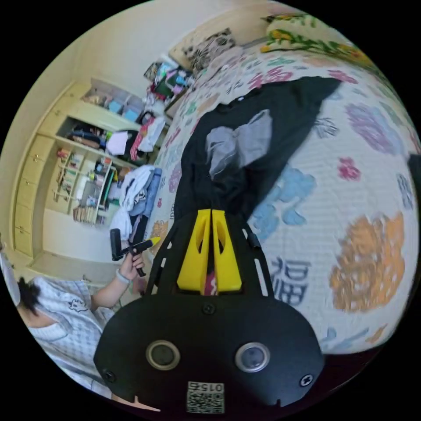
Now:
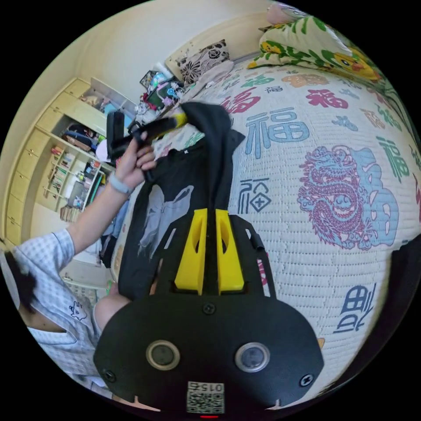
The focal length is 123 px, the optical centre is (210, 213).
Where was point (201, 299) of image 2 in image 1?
on the gripper
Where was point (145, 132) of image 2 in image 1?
moved
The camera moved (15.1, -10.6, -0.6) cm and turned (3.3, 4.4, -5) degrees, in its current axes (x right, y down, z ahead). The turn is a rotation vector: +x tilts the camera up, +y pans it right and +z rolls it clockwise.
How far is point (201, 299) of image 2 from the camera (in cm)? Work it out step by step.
Same point in image 1: it moves with the camera, so can't triangulate
Depth by eye ≈ 4.8 cm
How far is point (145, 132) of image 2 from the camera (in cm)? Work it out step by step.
Same point in image 1: it moved, so can't triangulate
Depth by eye ≈ 18.2 cm
